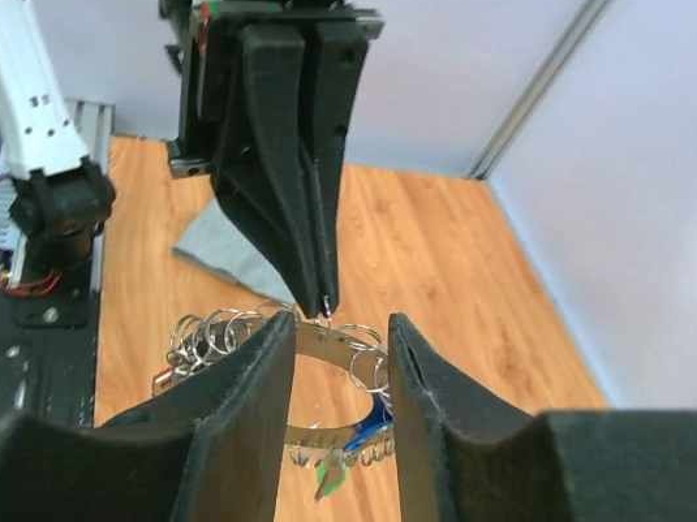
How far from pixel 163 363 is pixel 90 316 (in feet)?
0.32

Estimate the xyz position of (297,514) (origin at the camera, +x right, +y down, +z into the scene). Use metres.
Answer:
(-0.052, 0.260, 0.518)

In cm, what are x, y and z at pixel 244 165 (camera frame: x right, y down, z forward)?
(-4.6, -4.2, 22.7)

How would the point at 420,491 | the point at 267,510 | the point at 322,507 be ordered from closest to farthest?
1. the point at 420,491
2. the point at 267,510
3. the point at 322,507

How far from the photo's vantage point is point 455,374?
9.6cm

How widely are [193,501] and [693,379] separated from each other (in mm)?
804

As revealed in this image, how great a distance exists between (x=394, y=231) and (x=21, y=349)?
0.55 metres

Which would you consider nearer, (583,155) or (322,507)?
(322,507)

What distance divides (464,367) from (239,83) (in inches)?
23.84

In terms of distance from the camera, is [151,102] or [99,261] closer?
[99,261]

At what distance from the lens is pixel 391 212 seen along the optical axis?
884mm

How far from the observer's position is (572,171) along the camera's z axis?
884 millimetres

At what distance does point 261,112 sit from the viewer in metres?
0.19

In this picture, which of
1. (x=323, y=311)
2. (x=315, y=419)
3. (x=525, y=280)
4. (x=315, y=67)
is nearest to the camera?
(x=315, y=67)

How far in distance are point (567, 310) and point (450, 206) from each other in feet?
0.93

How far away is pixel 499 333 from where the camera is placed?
2.581ft

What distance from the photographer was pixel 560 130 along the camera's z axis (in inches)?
35.94

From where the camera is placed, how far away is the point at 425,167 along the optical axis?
1067mm

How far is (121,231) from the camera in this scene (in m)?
0.67

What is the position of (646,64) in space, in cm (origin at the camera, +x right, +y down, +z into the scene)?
(46.0, -30.4, 76.1)

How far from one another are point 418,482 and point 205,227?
651mm

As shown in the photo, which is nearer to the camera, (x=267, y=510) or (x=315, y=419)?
(x=267, y=510)

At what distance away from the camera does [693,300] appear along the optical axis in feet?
2.25
